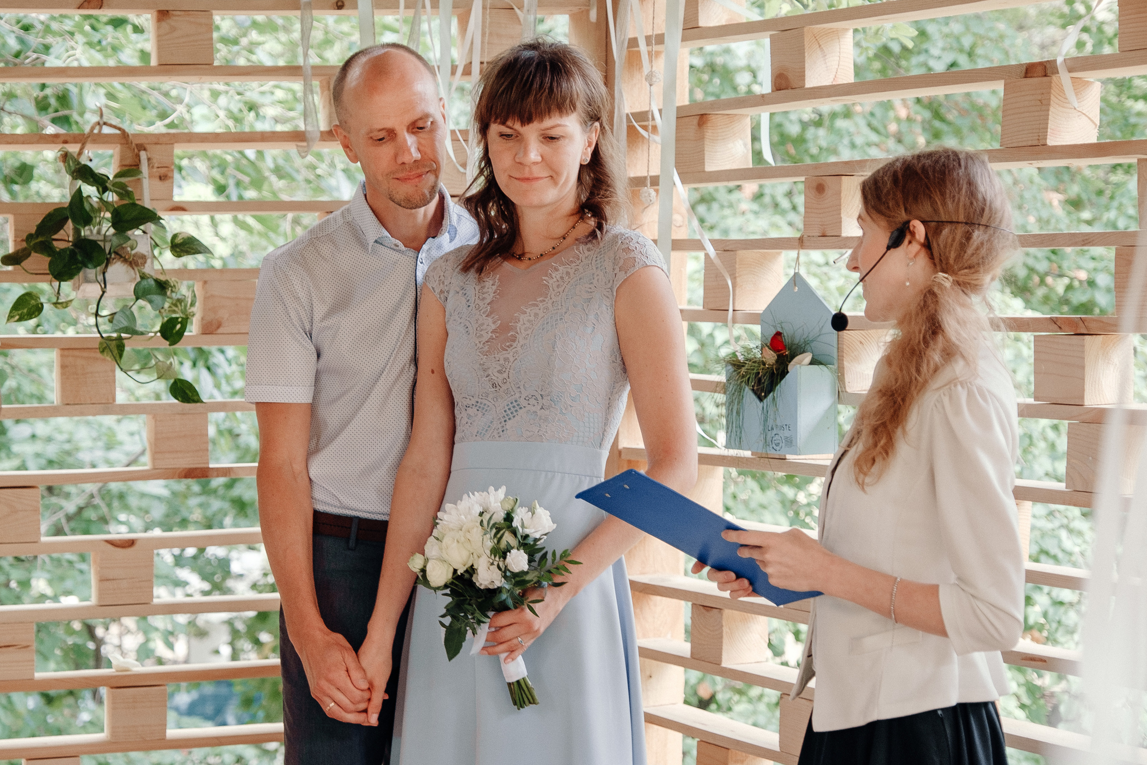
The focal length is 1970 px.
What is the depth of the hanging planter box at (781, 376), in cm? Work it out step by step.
Edge pixels: (795, 273), (798, 455)
Actual size ≈ 29.3 cm
Size in pixels = √((798 − 795)² + (455 − 273)²) = 182 px
Distance = focal length × actual size / size in pixels = 1970 × 29.3 / 182 = 317.1 cm
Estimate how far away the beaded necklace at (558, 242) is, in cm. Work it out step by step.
Edge pixels: (512, 257), (586, 215)
Actual size ≈ 12.3 cm
Size in pixels = √((586 − 512)² + (257 − 215)²) = 85 px
Distance = focal length × actual size / size in pixels = 1970 × 12.3 / 85 = 285.1 cm
